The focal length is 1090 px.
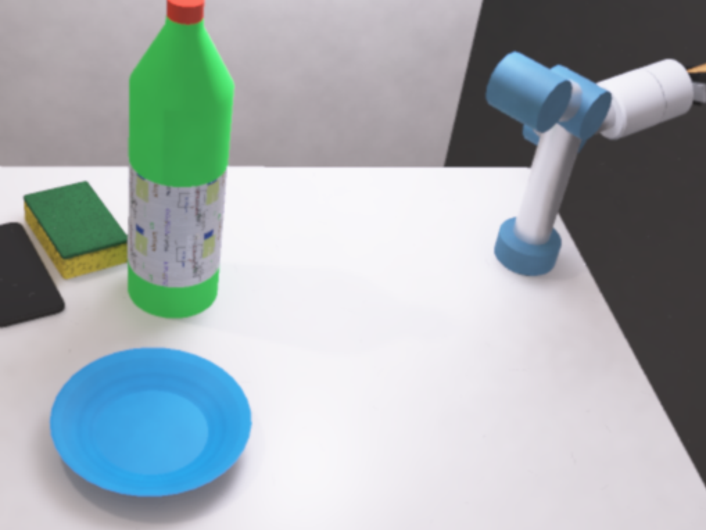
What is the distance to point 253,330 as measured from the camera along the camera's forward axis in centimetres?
104.7

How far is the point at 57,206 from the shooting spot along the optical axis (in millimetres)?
1100

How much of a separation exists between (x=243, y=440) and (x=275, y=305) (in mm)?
198

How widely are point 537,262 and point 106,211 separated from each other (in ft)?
1.477

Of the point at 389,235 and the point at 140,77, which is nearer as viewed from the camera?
the point at 140,77

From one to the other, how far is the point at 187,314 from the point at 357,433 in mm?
208

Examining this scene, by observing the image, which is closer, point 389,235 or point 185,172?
point 185,172

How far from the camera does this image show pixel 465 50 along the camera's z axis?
1578mm

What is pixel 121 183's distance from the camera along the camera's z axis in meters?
1.196

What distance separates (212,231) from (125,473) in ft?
0.778

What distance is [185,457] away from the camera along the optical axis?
35.94 inches

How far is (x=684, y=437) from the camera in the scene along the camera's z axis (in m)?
1.993

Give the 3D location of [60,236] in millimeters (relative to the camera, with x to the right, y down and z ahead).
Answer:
(-284, -28, 1065)

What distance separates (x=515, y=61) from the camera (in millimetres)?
974

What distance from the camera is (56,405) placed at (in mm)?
913

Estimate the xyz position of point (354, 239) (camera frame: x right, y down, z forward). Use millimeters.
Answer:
(2, -28, 1178)

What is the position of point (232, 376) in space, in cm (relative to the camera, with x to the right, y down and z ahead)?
(-10.7, 9.9, 96.6)

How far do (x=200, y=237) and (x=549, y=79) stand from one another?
342 millimetres

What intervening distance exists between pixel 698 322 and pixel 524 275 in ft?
3.990

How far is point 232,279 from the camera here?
3.610 feet
